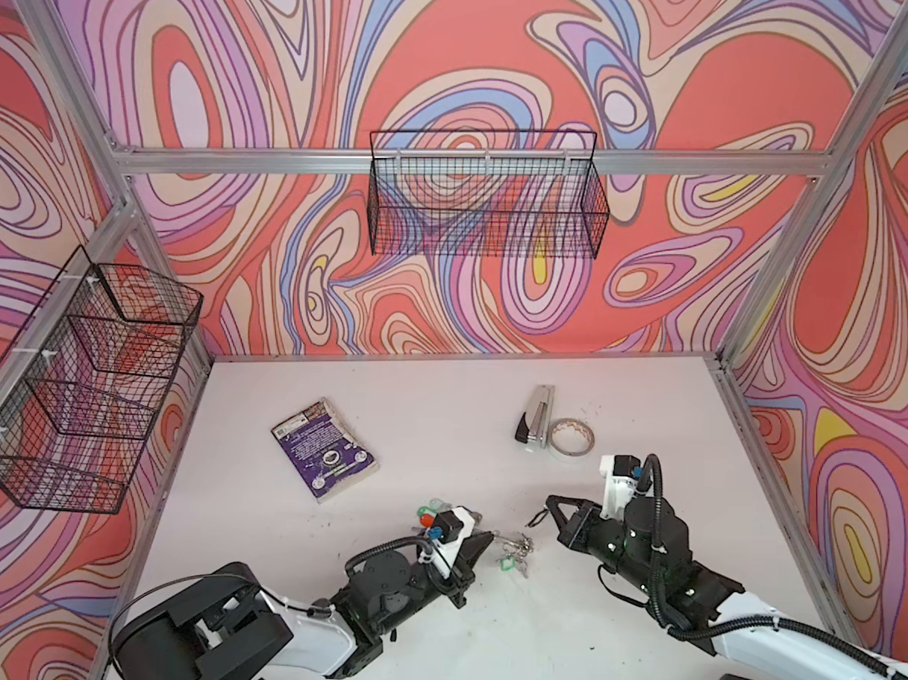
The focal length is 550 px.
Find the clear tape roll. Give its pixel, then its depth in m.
(571, 439), 1.092 m
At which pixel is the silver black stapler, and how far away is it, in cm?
(533, 429), 108.3 cm
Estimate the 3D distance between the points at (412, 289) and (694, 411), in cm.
64.8
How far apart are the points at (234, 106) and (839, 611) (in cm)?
130.5
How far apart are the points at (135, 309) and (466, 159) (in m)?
0.66
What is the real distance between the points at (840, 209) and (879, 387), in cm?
32.7
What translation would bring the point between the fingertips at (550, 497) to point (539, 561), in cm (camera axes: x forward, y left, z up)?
10.2, 0.1, -12.4
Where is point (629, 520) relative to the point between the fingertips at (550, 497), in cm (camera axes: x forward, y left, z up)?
-19.2, -5.4, 0.4
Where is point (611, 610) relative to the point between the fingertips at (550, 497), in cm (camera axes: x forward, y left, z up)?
5.1, -10.7, -18.9
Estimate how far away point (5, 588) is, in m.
0.70
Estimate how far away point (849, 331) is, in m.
0.91
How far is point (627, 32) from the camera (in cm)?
81.9
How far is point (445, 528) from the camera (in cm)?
68.1
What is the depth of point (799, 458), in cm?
104.2
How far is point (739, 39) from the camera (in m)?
0.82
